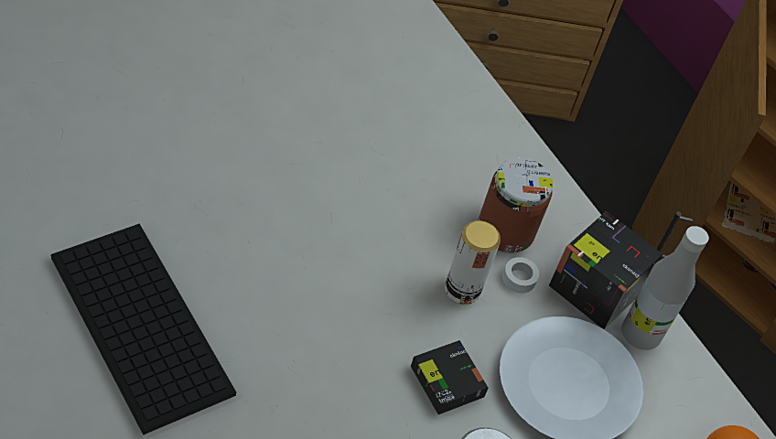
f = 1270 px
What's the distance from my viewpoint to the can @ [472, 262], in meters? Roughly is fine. 1.7 meters.
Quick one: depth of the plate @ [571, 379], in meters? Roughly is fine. 1.7 meters.
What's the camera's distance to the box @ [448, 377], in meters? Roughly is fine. 1.7 meters.
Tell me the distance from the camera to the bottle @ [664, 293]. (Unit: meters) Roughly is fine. 1.7 meters.
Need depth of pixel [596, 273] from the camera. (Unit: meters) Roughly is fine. 1.8 meters.
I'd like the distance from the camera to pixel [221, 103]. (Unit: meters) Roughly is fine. 2.0 meters.
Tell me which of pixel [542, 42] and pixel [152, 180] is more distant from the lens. Pixel [542, 42].
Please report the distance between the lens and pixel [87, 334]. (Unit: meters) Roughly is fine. 1.7 meters.
